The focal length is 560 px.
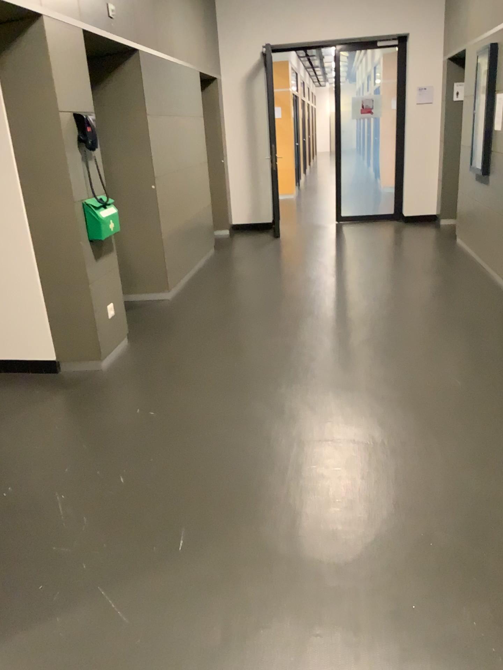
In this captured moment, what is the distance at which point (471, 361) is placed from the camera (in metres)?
3.39

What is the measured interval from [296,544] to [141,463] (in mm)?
892

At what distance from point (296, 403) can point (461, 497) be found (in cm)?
105

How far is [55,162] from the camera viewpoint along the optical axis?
3.24 metres

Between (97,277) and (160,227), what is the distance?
1.37 metres

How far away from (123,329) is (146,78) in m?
2.17

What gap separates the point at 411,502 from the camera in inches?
86.3

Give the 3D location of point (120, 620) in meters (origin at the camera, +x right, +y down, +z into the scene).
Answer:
(-0.41, 0.92, 1.75)

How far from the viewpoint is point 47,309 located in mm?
3572

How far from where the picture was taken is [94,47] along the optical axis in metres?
4.45

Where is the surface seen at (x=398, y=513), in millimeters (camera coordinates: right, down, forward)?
(567, 712, 2141)

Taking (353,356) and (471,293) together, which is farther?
(471,293)

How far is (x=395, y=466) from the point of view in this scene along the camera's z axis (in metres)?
2.43

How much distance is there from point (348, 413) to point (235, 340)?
1.31 meters

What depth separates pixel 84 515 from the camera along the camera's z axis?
2.25 meters

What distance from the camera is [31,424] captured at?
302 centimetres

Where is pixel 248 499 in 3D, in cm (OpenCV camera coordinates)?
(-1, 71, 229)

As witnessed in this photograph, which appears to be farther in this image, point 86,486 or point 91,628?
point 86,486

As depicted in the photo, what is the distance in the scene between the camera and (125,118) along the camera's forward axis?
465 centimetres

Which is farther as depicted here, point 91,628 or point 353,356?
point 353,356

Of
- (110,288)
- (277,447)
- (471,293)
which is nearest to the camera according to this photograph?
(277,447)

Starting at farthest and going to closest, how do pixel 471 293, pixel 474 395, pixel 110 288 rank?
pixel 471 293 > pixel 110 288 > pixel 474 395

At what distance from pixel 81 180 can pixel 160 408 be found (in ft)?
4.84
